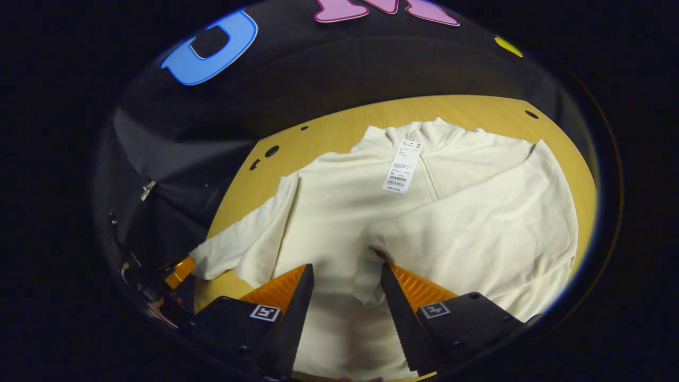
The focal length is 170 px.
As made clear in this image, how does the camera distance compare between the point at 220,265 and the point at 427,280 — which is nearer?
the point at 427,280

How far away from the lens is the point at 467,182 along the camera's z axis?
0.197 meters

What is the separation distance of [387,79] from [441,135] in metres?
0.255

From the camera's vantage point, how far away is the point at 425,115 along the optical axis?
35.4 cm

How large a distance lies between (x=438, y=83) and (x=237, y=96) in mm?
609

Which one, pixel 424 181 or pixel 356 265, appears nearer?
pixel 356 265

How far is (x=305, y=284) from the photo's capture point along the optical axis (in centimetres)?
11.5

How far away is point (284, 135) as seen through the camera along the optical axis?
1.786 feet

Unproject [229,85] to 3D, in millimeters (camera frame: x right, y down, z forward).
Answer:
(-311, -352, 303)

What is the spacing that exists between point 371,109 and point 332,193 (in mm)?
359

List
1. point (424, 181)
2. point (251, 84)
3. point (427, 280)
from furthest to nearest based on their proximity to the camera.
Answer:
point (251, 84)
point (424, 181)
point (427, 280)

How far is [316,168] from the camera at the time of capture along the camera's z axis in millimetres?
337

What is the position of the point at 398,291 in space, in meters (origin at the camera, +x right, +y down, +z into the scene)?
(0.041, 0.077, 0.098)

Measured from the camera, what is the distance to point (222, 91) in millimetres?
315

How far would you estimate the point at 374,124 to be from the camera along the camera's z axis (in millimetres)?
394

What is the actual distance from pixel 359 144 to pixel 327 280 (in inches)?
11.18

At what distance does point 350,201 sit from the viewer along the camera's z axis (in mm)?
259
